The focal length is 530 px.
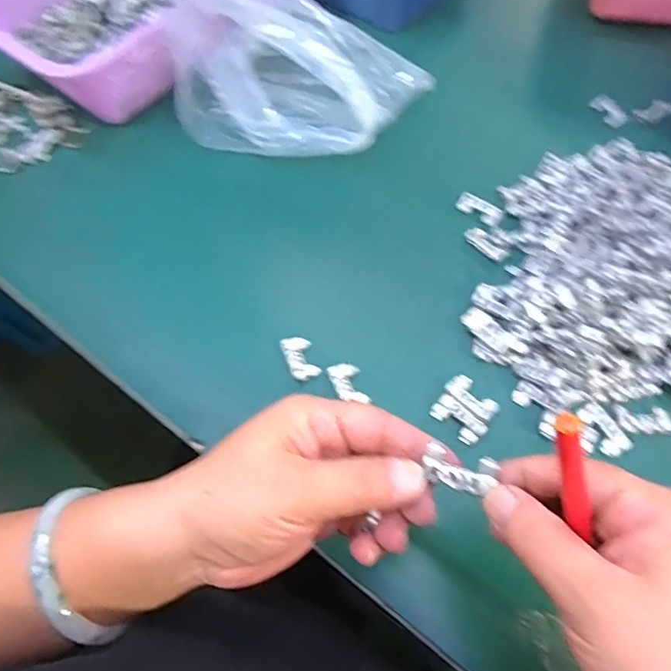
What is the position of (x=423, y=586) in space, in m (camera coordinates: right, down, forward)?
(0.061, 0.174, 0.376)

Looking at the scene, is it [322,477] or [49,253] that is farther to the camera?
[49,253]

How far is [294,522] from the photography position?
209mm

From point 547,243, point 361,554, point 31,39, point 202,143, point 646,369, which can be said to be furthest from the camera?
point 31,39

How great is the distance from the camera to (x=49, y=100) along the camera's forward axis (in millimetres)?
507

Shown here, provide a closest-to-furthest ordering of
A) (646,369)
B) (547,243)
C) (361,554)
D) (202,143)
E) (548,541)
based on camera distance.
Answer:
(548,541) < (361,554) < (646,369) < (547,243) < (202,143)

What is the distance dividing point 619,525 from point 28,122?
22.48 inches

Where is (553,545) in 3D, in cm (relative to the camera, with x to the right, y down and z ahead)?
(8.0, 7.7, 19.8)

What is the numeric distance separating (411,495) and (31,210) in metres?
0.442

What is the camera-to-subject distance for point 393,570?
385 mm

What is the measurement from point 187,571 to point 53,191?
39.6cm

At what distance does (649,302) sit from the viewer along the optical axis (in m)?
0.340

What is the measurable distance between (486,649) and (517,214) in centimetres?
30.5

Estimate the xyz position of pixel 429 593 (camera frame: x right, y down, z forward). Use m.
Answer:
(0.065, 0.177, 0.373)

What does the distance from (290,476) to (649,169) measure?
377mm

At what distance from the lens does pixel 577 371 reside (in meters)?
0.339

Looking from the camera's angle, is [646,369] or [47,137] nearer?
[646,369]

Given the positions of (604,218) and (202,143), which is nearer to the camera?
(604,218)

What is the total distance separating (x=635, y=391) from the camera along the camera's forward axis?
34.2 centimetres

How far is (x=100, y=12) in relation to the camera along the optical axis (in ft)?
1.766

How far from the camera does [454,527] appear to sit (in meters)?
0.381

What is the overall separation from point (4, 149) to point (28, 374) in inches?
32.56

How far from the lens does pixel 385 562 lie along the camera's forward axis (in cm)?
38.7
